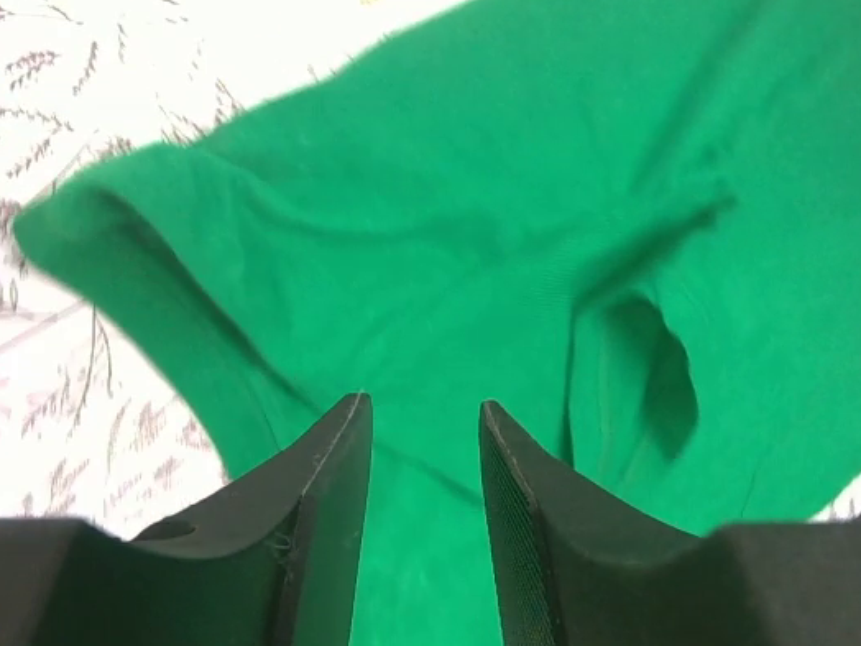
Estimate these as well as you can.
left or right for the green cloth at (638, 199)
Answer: Right.
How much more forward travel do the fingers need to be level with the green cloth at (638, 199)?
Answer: 143 millimetres.
